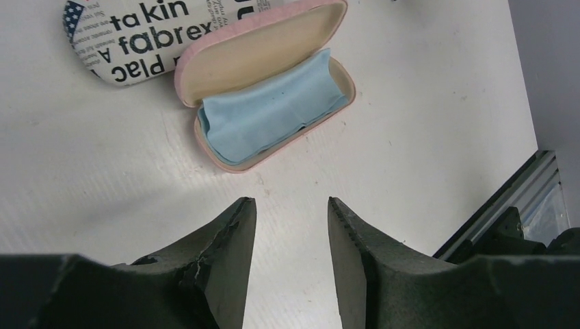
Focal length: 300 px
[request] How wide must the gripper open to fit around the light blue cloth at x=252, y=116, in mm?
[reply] 52 mm.
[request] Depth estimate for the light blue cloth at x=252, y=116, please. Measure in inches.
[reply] 9.8 in.
